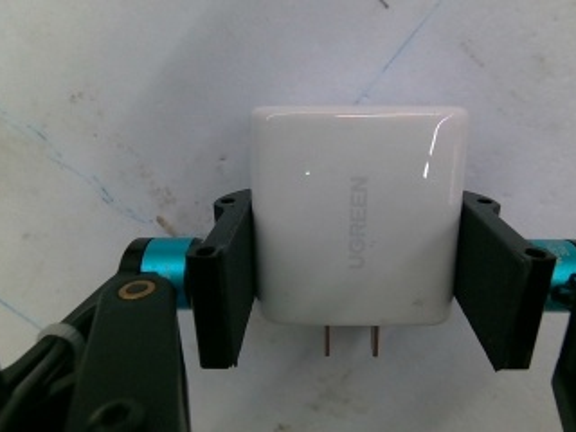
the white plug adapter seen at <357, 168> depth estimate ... 7.5 cm
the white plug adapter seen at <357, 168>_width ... 4.1 cm
